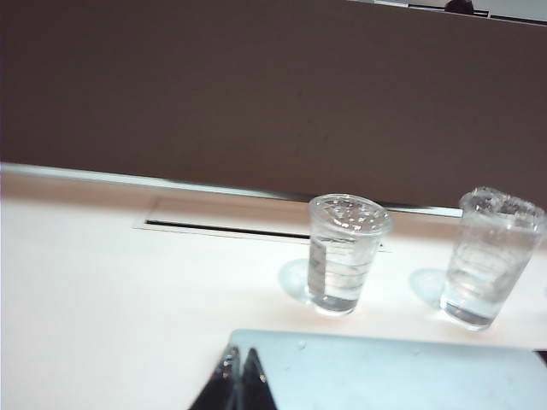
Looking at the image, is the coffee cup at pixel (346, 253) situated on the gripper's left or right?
right
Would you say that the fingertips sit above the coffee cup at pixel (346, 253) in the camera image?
no
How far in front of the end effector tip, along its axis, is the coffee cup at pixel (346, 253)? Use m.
0.277
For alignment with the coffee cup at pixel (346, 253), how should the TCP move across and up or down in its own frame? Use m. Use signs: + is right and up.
(0.077, -0.167)
